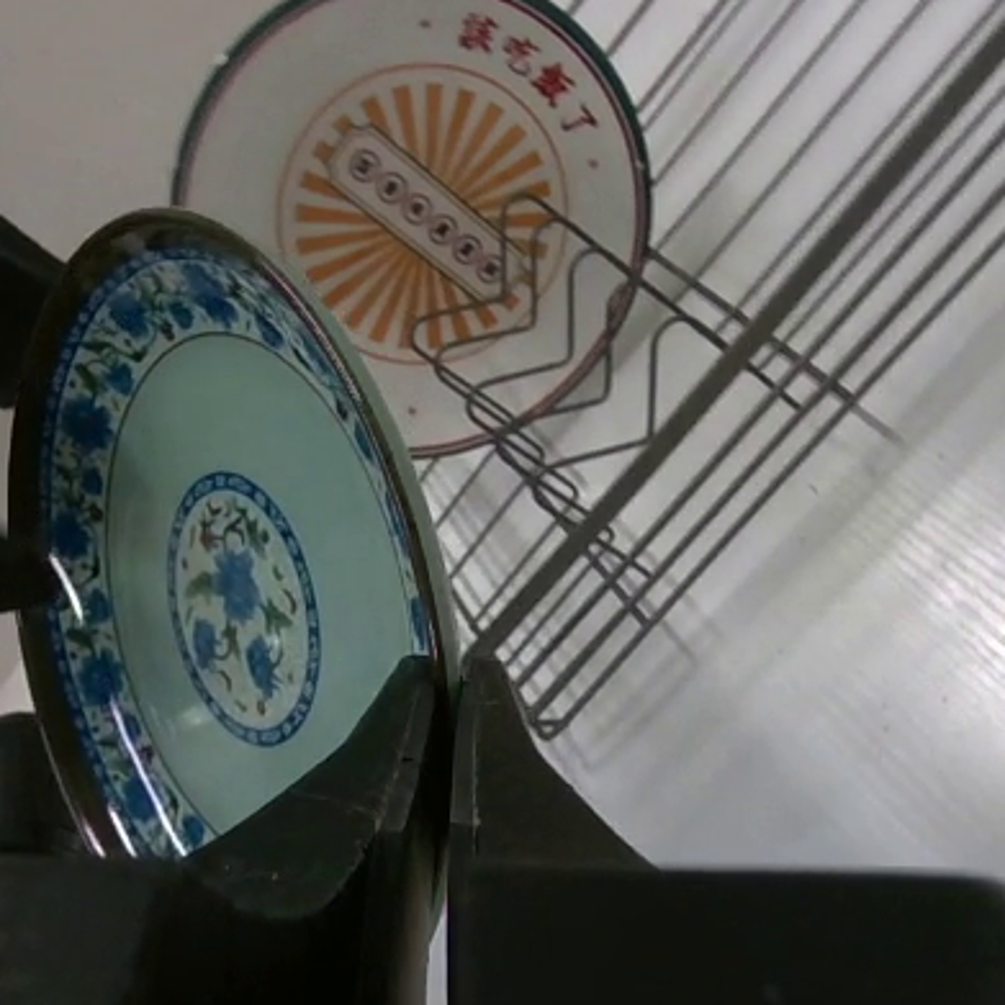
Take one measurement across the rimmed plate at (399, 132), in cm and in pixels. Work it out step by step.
Actual span ≈ 19.1 cm
Opposite edges: (275, 9), (601, 348)
Span in pixels = √((601 − 275)² + (348 − 9)²) = 470 px
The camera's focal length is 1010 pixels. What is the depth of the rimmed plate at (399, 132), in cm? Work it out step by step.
Distance from the camera = focal length × actual span / span in pixels = 1010 × 19.1 / 470 = 41.0 cm
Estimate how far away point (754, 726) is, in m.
0.363
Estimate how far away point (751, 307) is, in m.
0.422
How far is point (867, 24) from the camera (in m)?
0.427
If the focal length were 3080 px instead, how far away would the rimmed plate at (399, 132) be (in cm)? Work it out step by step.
Distance from the camera = focal length × actual span / span in pixels = 3080 × 19.1 / 470 = 125.2 cm
